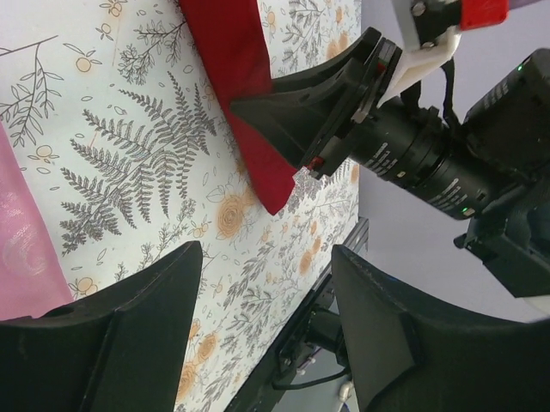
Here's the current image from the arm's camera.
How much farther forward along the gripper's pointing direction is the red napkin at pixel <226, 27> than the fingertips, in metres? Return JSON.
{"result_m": 0.179}
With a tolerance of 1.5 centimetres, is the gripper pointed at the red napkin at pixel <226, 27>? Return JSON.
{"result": false}
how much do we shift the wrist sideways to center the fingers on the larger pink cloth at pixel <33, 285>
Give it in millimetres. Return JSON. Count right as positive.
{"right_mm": -130}
